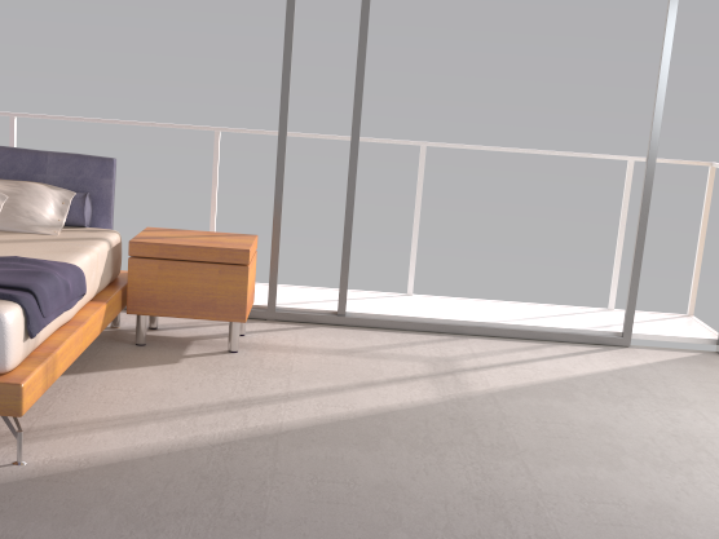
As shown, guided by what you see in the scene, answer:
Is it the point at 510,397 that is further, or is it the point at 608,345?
the point at 608,345

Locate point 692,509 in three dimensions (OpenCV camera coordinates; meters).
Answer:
(1.23, 0.89, 4.25)

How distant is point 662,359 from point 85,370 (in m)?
3.30

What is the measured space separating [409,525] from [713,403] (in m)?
2.52

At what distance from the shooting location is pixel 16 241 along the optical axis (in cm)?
557

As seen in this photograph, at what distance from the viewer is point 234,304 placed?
593cm

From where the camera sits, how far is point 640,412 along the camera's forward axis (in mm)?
5517

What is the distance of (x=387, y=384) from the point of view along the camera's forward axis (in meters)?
5.65

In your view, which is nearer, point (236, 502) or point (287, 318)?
point (236, 502)

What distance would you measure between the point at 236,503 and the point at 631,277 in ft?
12.0

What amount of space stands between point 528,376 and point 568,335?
98 cm

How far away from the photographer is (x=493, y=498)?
165 inches

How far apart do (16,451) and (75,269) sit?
103 cm

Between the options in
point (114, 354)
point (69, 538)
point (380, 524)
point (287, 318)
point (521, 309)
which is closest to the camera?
point (69, 538)

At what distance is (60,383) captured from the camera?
5201mm

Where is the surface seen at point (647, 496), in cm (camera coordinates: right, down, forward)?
(109, 86, 434)

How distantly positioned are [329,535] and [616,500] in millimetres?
1195

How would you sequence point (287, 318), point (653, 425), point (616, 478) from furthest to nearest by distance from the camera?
point (287, 318) > point (653, 425) > point (616, 478)

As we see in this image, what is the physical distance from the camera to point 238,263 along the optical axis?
5901 millimetres

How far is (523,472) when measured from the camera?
451 centimetres

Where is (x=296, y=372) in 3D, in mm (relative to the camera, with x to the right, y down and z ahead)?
(-315, 520, 5734)

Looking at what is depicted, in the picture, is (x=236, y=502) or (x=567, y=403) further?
(x=567, y=403)

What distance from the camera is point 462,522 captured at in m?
3.92
